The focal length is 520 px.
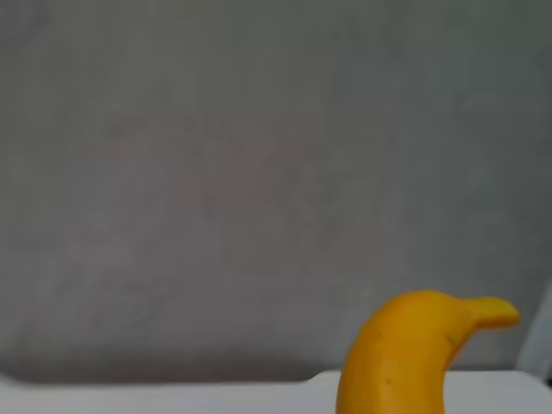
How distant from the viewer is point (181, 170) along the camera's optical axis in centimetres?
50.0

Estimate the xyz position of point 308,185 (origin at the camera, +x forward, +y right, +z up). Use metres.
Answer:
(0.552, 0.040, 0.026)

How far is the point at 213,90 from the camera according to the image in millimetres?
482

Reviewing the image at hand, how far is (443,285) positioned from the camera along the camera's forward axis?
0.65 meters

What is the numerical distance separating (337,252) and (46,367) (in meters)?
0.32

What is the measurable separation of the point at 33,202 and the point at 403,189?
372 millimetres

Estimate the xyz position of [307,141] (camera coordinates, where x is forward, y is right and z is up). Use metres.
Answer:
(0.532, 0.038, 0.068)

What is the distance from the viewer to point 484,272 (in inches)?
26.09

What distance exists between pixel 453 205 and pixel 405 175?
7.6 centimetres

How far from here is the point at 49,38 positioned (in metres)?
0.41

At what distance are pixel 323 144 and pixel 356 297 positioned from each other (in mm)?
201

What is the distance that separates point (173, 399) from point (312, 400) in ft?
0.53

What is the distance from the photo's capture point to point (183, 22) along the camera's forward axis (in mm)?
447

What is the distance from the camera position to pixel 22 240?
0.46m

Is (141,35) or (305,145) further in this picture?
(305,145)

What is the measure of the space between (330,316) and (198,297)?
167 mm

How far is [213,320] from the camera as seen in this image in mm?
585

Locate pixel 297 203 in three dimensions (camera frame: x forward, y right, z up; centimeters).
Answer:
(55.7, 2.9, 0.7)

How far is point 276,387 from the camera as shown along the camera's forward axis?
0.61m

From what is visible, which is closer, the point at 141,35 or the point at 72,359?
the point at 141,35
